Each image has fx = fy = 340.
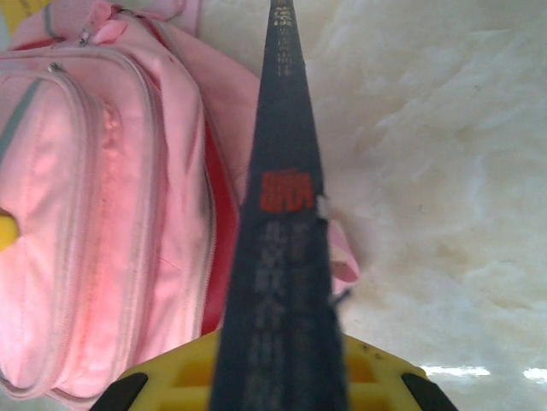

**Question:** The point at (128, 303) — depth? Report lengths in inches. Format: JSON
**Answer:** {"estimate_in": 8.7}

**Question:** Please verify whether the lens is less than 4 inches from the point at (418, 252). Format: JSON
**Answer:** {"estimate": false}

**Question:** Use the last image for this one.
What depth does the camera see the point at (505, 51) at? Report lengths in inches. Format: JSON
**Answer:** {"estimate_in": 8.6}

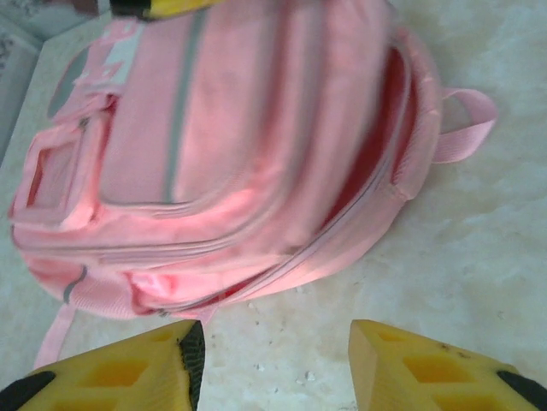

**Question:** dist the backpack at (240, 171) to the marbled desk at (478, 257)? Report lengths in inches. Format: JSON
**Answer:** {"estimate_in": 7.4}

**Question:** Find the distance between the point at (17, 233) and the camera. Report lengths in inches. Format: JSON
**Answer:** {"estimate_in": 13.8}

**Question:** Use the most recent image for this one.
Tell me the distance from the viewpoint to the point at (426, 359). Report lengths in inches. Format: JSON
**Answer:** {"estimate_in": 2.8}

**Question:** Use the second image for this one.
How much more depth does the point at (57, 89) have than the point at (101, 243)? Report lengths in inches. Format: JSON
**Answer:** {"estimate_in": 4.3}

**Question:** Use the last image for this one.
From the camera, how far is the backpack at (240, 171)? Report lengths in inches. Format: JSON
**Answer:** {"estimate_in": 9.2}

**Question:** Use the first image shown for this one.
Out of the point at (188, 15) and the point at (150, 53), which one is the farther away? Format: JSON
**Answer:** {"estimate": "point at (188, 15)"}

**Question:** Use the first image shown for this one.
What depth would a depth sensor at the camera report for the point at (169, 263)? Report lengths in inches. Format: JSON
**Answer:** {"estimate_in": 8.7}

